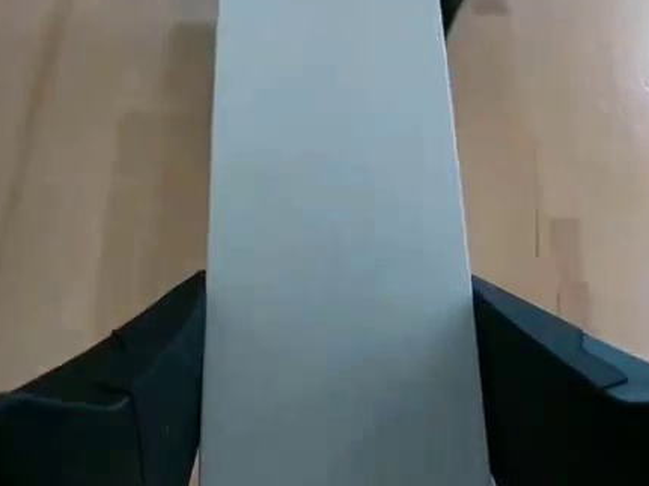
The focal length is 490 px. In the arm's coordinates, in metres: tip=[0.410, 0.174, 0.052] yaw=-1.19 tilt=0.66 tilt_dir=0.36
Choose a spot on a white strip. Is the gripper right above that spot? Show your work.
White strip: pixel (339, 215)
Spot straight below the gripper: (349, 299)
Gap right in the image ~ -0.004 m
Gap up in the image ~ 0.012 m
Image right, in the arm's axes = (cos(yaw), sin(yaw)) = (cos(-1.19), sin(-1.19)) = (0.372, -0.928)
Image up, in the arm's axes = (-sin(yaw), cos(yaw)) = (0.928, 0.372)
Move = gap right * image right + gap up * image up = -0.004 * (0.372, -0.928) + 0.012 * (0.928, 0.372) = (0.010, 0.008) m
New position = tip + move = (0.410, 0.174) + (0.010, 0.008) = (0.420, 0.182) m
Distance to move = sqrt(0.010**2 + 0.008**2) = 0.013 m
Lined up (within 0.02 m)? 0.013 < 0.02, so yes
